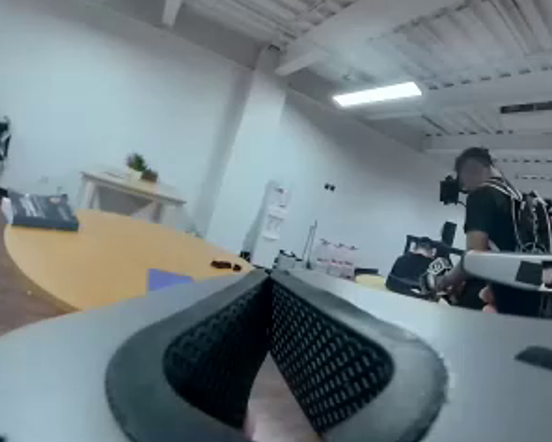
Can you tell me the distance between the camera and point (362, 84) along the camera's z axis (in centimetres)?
387.1

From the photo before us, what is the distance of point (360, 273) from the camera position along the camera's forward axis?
537.3 centimetres

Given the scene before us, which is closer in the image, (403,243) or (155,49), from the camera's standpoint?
(155,49)

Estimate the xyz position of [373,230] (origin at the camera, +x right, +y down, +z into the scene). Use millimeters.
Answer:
(1829, 223, 5286)

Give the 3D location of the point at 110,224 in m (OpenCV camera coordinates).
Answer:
(-0.761, 0.050, 1.225)

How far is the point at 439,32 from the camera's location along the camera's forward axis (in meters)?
2.12

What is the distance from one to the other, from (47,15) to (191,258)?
3580 millimetres

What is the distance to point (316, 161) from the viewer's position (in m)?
4.38

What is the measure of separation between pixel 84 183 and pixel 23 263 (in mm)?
1964

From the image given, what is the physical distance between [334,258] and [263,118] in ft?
8.53

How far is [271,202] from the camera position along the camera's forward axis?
12.740ft

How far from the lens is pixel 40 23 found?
7.110 ft

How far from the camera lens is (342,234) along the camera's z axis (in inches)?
194.72

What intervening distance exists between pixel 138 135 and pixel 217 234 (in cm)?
161.2

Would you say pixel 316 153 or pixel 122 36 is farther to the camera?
pixel 316 153

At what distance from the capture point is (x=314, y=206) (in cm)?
456.2

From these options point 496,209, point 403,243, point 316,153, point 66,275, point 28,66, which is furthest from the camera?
point 403,243

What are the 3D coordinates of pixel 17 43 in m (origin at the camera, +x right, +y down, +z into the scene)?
(-3.118, -1.848, 2.132)

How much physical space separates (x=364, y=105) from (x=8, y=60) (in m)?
5.25

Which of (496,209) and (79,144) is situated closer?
(496,209)

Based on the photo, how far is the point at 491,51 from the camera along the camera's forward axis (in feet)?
6.90

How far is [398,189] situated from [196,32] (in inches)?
180.34

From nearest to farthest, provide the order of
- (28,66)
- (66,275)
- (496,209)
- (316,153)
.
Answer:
(66,275) < (496,209) < (28,66) < (316,153)
